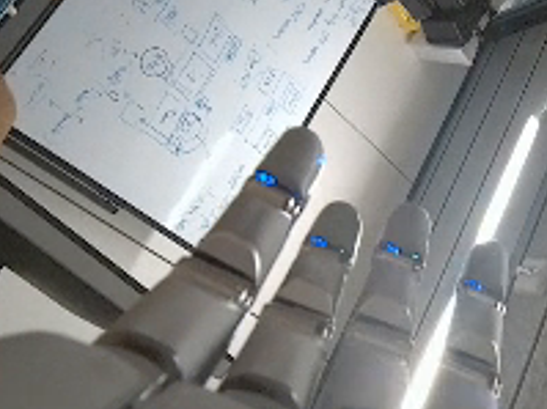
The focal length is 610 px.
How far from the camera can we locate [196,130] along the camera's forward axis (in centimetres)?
218.8

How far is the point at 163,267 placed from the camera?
7.846 ft

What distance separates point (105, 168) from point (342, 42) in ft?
2.935

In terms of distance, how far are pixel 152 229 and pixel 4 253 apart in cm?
169.9

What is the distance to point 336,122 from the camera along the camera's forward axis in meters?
2.556

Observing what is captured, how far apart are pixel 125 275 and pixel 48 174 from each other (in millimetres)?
1655

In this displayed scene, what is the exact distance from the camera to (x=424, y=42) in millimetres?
2648

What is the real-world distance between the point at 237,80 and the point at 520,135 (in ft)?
3.328

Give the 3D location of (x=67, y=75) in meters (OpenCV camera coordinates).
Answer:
(-0.529, -0.322, 2.050)

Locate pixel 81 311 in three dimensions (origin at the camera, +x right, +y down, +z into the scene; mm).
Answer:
(-166, 96, 651)

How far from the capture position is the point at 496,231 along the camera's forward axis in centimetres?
205.0

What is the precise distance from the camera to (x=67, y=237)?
23.15 inches

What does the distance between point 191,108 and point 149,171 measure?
22.7 cm

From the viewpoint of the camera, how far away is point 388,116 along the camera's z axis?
266.0 centimetres

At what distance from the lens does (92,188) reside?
209.3 cm

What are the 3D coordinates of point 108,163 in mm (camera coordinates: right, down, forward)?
(-447, -101, 2101)

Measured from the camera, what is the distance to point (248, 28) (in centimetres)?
222.6

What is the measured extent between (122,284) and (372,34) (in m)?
2.208
